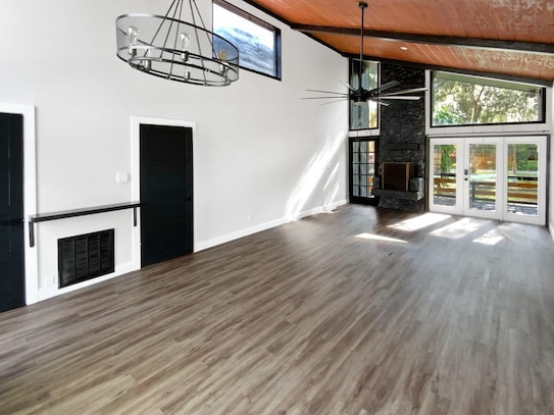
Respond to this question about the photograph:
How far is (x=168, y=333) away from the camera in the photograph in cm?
299

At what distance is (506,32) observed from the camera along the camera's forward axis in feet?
13.7

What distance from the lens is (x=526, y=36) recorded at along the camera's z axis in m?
4.10

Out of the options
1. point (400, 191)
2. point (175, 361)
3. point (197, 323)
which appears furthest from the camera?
point (400, 191)

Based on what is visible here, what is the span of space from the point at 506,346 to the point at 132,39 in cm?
382

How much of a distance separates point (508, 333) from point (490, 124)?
6393mm

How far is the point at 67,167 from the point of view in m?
3.88

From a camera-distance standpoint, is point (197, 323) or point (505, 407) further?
point (197, 323)

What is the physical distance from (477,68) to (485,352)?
668 centimetres

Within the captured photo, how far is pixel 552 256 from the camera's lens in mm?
4716

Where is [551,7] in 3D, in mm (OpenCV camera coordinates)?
(3009, -2192, 3141)

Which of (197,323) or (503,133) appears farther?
(503,133)

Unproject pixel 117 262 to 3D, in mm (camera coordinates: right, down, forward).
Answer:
(-2165, 745, 4472)

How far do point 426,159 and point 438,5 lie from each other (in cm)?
503

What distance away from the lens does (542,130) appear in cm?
661

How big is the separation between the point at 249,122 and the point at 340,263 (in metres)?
3.35

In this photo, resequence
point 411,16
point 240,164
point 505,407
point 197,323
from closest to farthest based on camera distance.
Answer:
point 505,407 < point 197,323 < point 411,16 < point 240,164

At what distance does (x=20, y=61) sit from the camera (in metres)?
3.42

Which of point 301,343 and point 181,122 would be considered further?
point 181,122

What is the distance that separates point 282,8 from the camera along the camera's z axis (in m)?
6.28

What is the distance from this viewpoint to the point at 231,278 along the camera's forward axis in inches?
168

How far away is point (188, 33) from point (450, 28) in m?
4.47

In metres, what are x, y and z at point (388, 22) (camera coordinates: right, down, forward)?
(2.03, -3.37, 5.44)
